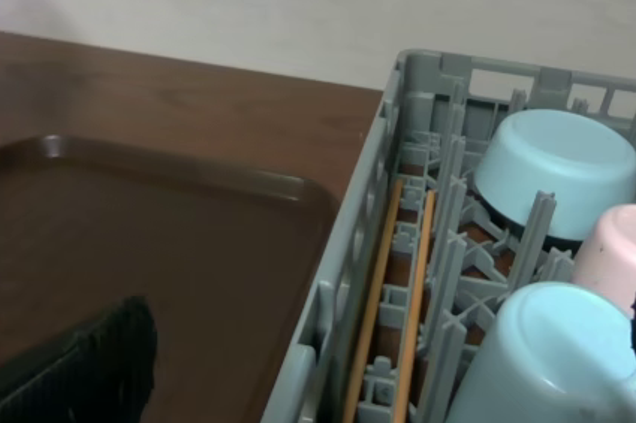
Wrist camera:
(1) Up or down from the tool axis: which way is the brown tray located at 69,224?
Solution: Down.
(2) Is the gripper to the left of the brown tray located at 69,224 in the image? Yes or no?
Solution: No.
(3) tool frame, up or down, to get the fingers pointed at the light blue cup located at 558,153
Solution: Down.
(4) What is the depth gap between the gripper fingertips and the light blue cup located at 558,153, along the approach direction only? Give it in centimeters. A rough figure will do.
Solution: 22 centimeters.
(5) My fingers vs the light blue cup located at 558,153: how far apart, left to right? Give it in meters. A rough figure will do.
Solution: Right by 0.12 meters.
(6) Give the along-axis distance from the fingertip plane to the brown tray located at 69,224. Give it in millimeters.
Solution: 224 millimeters.
